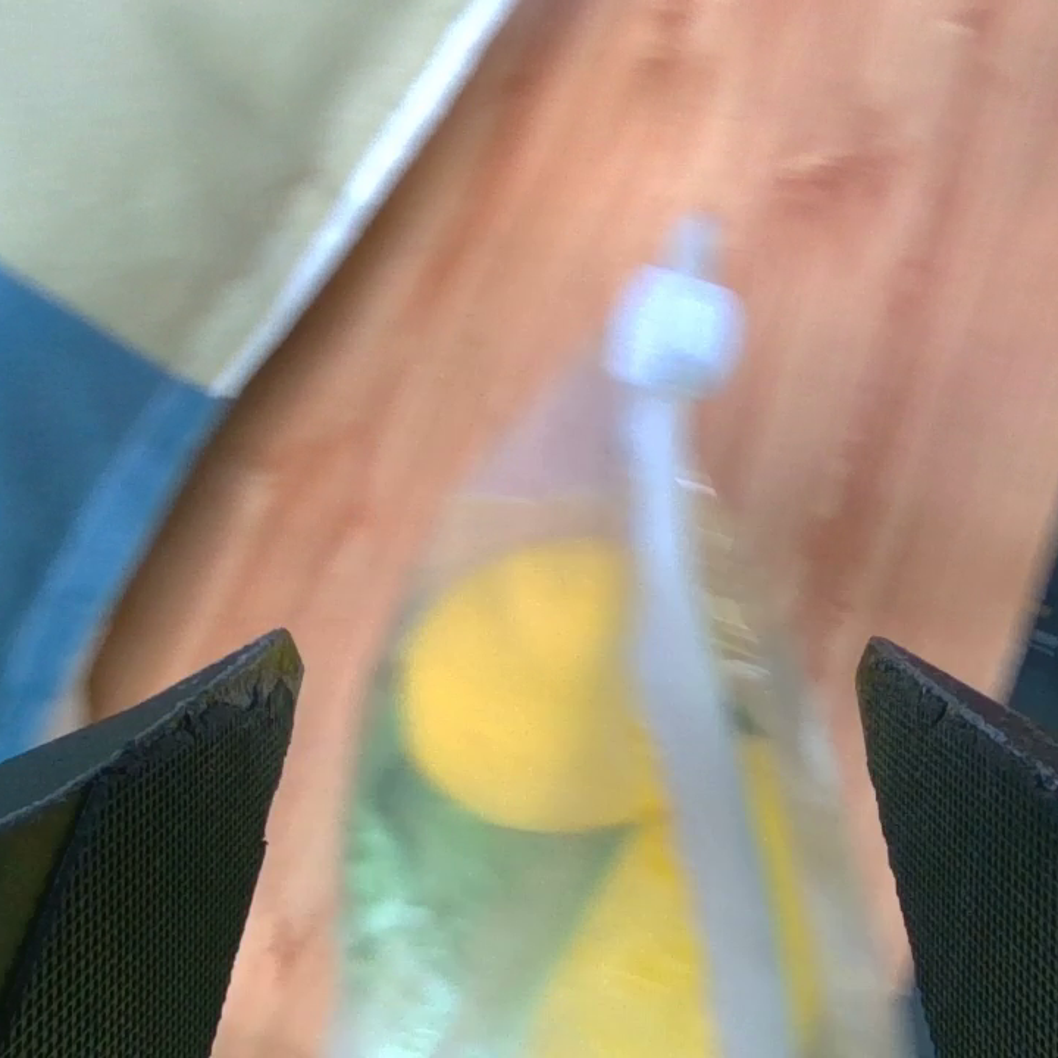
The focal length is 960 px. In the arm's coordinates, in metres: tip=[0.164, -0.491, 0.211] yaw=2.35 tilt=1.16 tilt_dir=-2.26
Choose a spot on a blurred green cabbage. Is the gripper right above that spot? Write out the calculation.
Blurred green cabbage: at (391, 926)
Where the gripper would land: (705, 740)
Error right in the picture: about -0.114 m
Error up in the picture: about -0.066 m
Picture right, in the arm's axes = (cos(yaw), sin(yaw)) = (cos(2.35), sin(2.35)) = (-0.703, 0.711)
Picture up, in the arm's axes = (-sin(yaw), cos(yaw)) = (-0.711, -0.703)
Move = error right * picture right + error up * picture up = -0.114 * (-0.703, 0.711) + (-0.066) * (-0.711, -0.703) = (0.127, -0.035) m
Goal = tip + move = (0.164, -0.491) + (0.127, -0.035) = (0.291, -0.526) m
Length of the move = sqrt(0.127^2 + (-0.035)^2) = 0.132 m
Lined up (within 0.02 m)? 0.132 >= 0.02, so no
